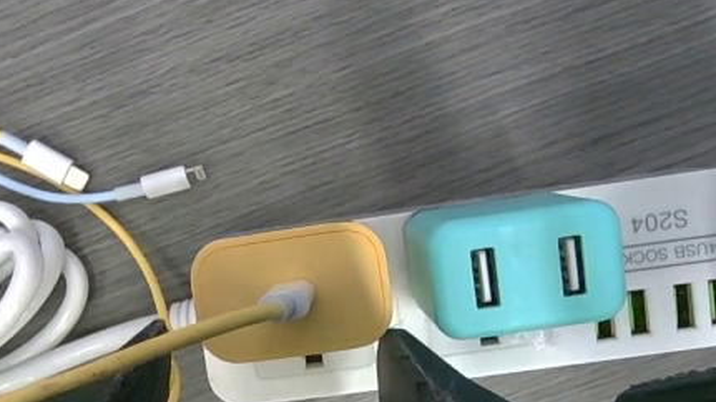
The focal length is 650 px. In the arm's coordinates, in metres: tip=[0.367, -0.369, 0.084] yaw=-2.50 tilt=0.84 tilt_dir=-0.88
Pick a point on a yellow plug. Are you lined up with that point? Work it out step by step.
Yellow plug: pixel (338, 256)
Where the gripper would land, going straight down: (279, 340)
Gap right in the picture ≈ 0.013 m
Gap up in the picture ≈ 0.019 m
Picture right, in the arm's axes = (cos(yaw), sin(yaw)) = (cos(-2.50), sin(-2.50)) = (-0.801, -0.598)
Picture up, in the arm's axes = (-sin(yaw), cos(yaw)) = (0.598, -0.801)
Move = gap right × picture right + gap up × picture up = 0.013 × (-0.801, -0.598) + 0.019 × (0.598, -0.801) = (0.001, -0.023) m
New position = tip + move = (0.367, -0.369) + (0.001, -0.023) = (0.368, -0.392) m
Length of the move = √(0.001² + (-0.023)²) = 0.023 m
Lined up (within 0.02 m)? 0.023 ≥ 0.02, so no
